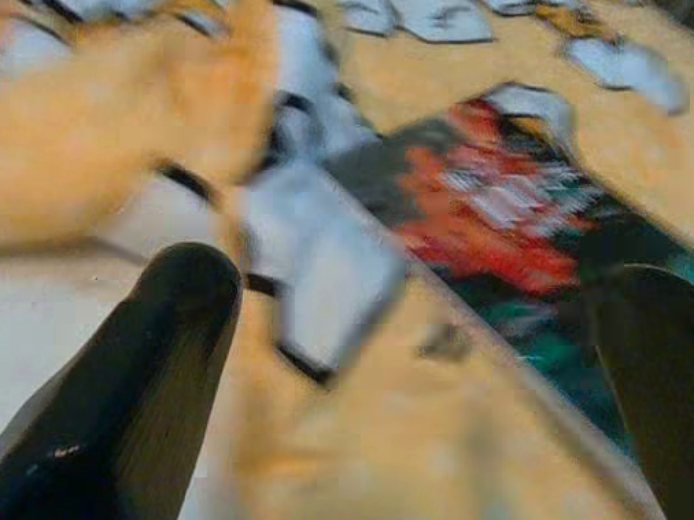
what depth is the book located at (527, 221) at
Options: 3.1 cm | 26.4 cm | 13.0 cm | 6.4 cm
26.4 cm
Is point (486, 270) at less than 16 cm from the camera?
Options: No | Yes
No
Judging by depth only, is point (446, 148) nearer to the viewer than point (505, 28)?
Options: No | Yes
Yes
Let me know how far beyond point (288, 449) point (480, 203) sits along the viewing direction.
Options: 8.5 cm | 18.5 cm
8.5 cm
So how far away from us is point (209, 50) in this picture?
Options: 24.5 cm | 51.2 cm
24.5 cm
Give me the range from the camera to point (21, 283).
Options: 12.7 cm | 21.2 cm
21.2 cm
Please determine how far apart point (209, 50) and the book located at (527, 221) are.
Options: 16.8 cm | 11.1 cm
16.8 cm
